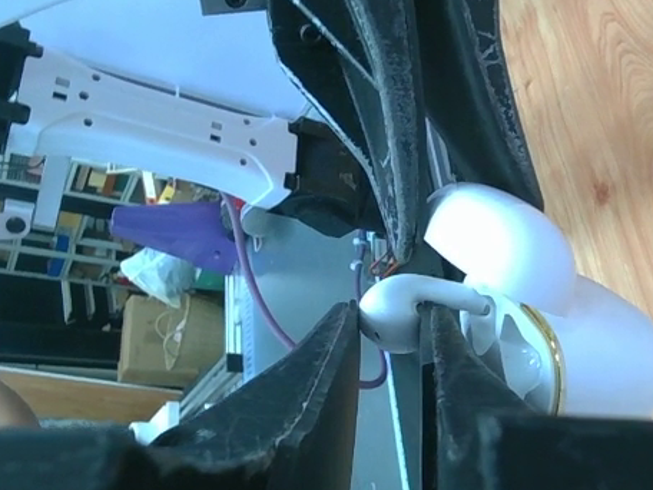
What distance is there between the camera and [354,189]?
1.723ft

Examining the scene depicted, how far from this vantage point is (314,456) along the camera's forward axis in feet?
0.280

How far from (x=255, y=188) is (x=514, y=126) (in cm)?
39.5

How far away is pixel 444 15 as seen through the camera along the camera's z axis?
11.9 centimetres

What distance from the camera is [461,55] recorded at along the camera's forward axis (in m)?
0.119

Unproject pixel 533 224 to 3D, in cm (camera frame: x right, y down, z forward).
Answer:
(3.4, -0.3, 9.9)

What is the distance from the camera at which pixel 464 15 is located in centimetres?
11.8

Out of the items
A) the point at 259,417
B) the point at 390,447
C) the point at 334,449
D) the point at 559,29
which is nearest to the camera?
the point at 259,417

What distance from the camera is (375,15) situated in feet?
0.383

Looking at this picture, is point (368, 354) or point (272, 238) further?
point (272, 238)

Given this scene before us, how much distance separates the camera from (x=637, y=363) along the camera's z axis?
4.13 inches

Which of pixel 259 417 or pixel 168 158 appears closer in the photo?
pixel 259 417

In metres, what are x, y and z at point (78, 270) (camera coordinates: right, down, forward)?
(-1.999, 0.205, 5.320)

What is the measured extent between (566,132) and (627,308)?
0.360 meters

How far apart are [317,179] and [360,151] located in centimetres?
36.5

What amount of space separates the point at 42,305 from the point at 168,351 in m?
1.917

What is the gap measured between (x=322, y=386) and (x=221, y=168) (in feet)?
1.336

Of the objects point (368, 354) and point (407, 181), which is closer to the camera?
point (407, 181)

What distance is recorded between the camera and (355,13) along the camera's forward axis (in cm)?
12.5

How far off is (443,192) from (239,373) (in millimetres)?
878

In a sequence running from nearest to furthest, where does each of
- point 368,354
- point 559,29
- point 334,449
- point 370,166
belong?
point 334,449 → point 370,166 → point 559,29 → point 368,354

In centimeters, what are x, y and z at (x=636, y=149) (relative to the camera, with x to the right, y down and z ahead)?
(20.1, -6.2, 37.6)

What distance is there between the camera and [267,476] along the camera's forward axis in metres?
0.062
